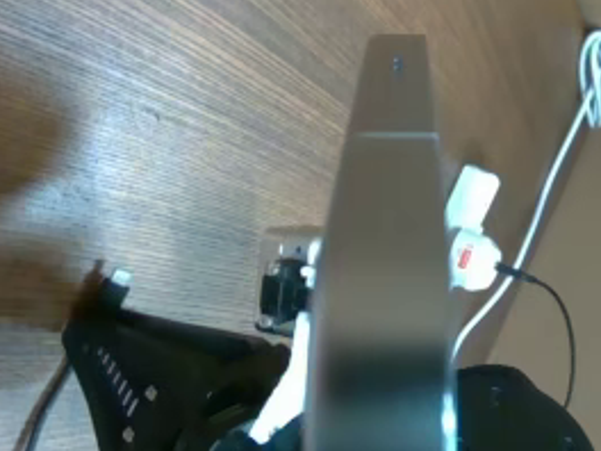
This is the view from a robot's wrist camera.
Please compute the straight-line distance between the surface at (114, 169) and the surface at (281, 217). Spell it out.
Answer: Five inches.
What depth would a depth sensor at the camera report for the surface at (114, 169)? Spell it out.
Answer: Thirteen inches.
i need the depth for the surface at (260, 443)
Spell it out.
Answer: Eleven inches.
Camera-to-surface at (563, 417) range? Spell it out.
Answer: Nine inches.
